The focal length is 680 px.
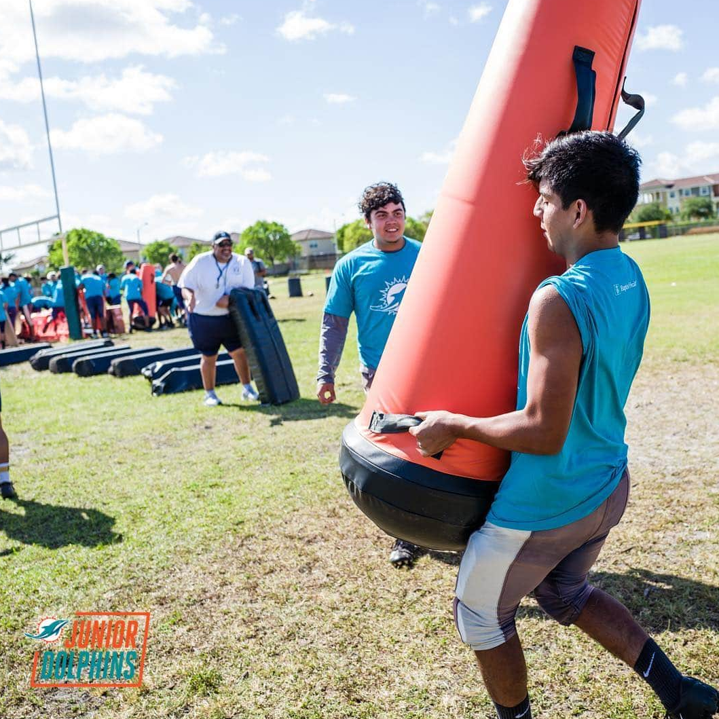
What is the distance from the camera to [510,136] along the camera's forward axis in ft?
7.36

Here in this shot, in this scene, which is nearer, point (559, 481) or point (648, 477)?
point (559, 481)

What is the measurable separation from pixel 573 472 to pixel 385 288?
242 cm

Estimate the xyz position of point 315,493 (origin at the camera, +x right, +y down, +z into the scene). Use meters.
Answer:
(-0.34, 1.03, 5.21)

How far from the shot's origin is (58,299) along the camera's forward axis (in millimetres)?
19403

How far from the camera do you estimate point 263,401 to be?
28.1 ft

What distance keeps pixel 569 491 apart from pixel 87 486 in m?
4.89

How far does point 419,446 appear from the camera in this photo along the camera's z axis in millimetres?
2175

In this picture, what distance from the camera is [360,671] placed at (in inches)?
119

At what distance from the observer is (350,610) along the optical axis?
3532 millimetres

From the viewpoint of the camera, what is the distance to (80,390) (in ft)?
35.2

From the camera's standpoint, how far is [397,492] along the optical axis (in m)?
2.23

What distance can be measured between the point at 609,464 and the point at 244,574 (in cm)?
259

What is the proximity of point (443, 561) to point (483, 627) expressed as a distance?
199 centimetres

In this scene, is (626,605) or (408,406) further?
(626,605)

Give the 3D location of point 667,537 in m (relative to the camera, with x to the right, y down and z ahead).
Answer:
(1.84, 1.07, 4.08)

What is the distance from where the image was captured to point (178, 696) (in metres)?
2.93

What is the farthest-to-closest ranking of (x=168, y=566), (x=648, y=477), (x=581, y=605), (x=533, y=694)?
(x=648, y=477)
(x=168, y=566)
(x=533, y=694)
(x=581, y=605)

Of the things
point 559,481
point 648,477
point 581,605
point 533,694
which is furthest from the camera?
point 648,477

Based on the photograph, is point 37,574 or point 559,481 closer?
point 559,481

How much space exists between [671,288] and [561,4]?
1684cm

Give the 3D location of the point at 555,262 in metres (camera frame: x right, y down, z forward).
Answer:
(0.66, -0.33, 2.29)

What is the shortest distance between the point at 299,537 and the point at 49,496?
2.50m
